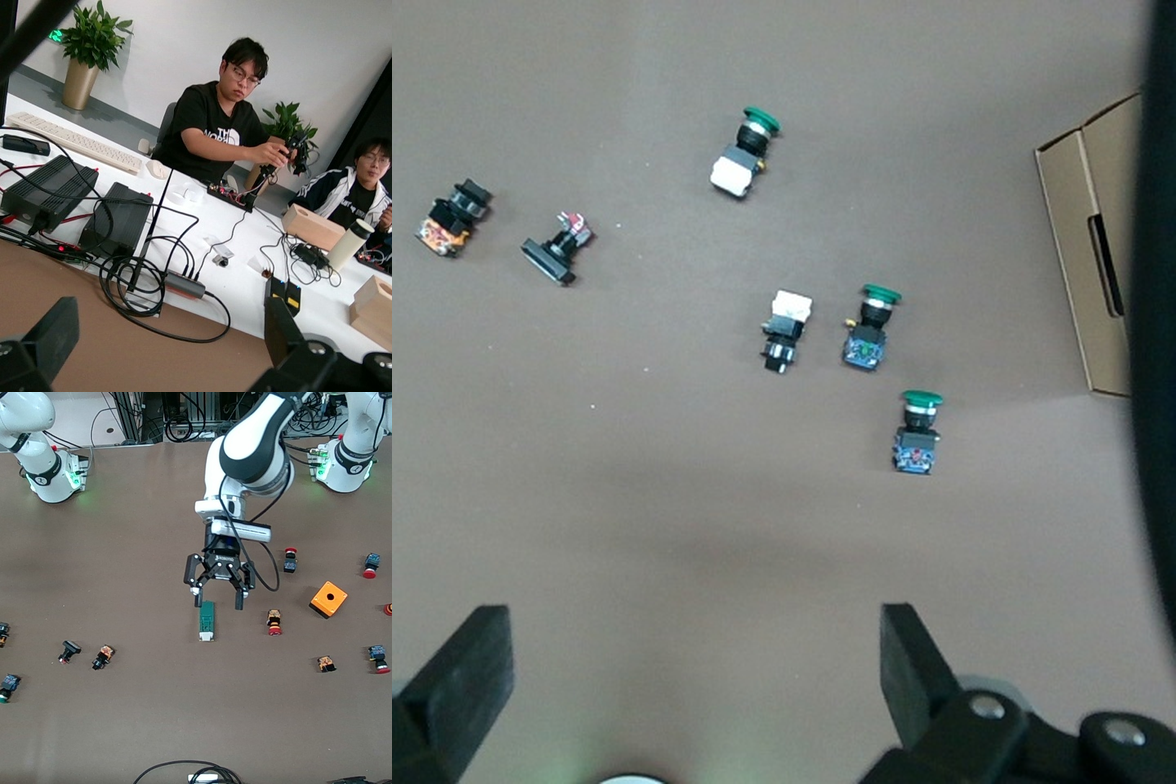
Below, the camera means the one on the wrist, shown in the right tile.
Can you estimate how far the spot at (x=484, y=422) is from the cardboard box located at (x=1092, y=263)?
Answer:
~60.5 centimeters
Could you estimate how far the cardboard box located at (x=1092, y=263) is from the camera?
Answer:
~57.6 centimeters
What's the range from the camera to the green-capped push buttons located at (x=873, y=335)?
Answer:
~61.6 centimeters
